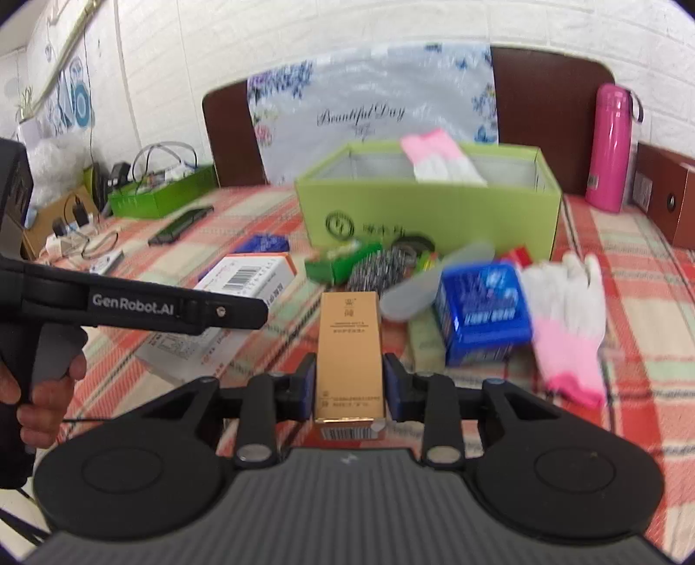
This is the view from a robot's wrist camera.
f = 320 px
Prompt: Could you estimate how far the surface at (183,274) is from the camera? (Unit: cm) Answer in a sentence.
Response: The picture puts the surface at (183,274) at a depth of 40.0cm.

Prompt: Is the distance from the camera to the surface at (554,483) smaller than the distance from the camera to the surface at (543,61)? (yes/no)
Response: yes

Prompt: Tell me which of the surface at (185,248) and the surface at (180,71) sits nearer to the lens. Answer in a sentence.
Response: Checking the surface at (185,248) against the surface at (180,71), the one with less depth is the surface at (185,248).

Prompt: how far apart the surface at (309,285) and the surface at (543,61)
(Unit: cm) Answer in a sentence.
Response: As the crow flies, the surface at (309,285) to the surface at (543,61) is 48.5cm.

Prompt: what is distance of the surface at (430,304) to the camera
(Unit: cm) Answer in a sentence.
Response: The z-distance from the camera to the surface at (430,304) is 23.9cm.

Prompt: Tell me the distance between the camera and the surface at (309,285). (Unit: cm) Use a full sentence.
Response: The distance between the camera and the surface at (309,285) comes out to 32.9cm.

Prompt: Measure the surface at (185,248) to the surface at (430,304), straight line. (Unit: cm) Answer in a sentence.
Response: Going straight from the surface at (185,248) to the surface at (430,304) covers 39.9cm.

